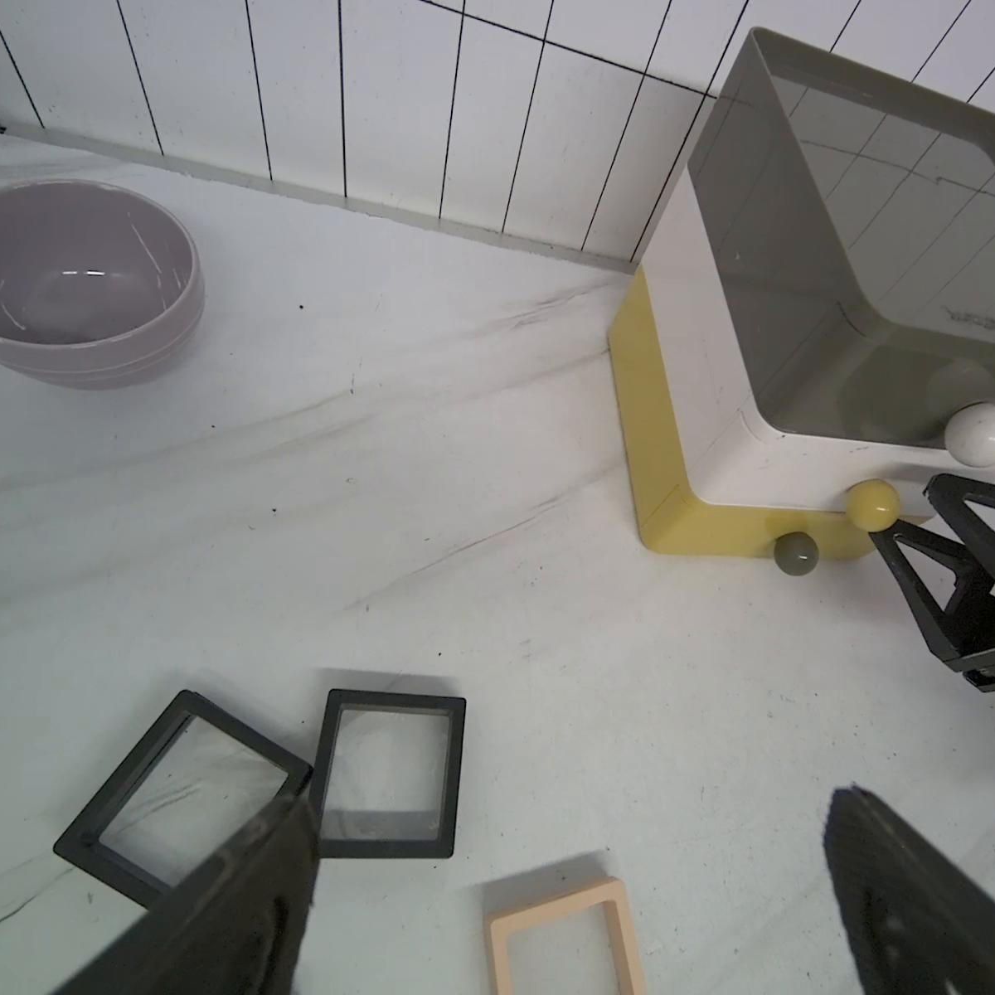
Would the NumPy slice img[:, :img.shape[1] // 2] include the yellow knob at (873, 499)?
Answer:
no
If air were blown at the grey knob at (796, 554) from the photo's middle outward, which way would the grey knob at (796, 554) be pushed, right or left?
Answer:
right
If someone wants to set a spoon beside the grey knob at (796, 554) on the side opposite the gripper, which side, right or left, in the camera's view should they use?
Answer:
right
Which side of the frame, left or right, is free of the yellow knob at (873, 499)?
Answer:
left
